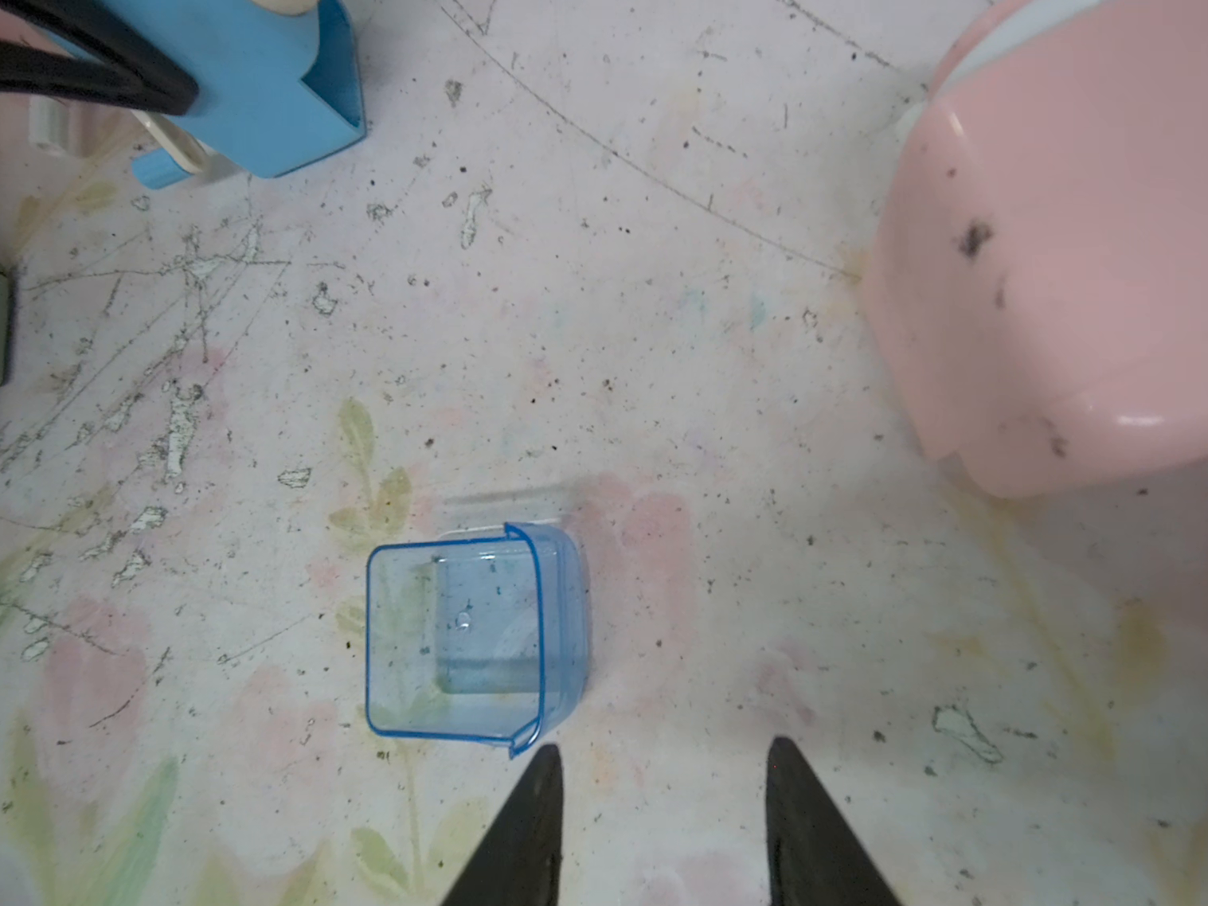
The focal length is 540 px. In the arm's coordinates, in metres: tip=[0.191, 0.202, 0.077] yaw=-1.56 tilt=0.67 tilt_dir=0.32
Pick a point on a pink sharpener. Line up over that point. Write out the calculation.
Pink sharpener: pixel (1141, 247)
Where the gripper would land: (713, 691)
Offset right in the image ≈ 0.073 m
Offset up in the image ≈ 0.075 m
Image right, in the arm's axes = (cos(yaw), sin(yaw)) = (cos(-1.56), sin(-1.56)) = (0.011, -1.000)
Image up, in the arm's axes = (-sin(yaw), cos(yaw)) = (1.000, 0.011)
Move = offset right × image right + offset up × image up = 0.073 × (0.011, -1.000) + 0.075 × (1.000, 0.011) = (0.076, -0.072) m
Goal = tip + move = (0.191, 0.202) + (0.076, -0.072) = (0.267, 0.130) m
Distance to move = √(0.076² + (-0.072)²) = 0.105 m
Lined up before the move (within 0.02 m)? 0.105 ≥ 0.02, so no
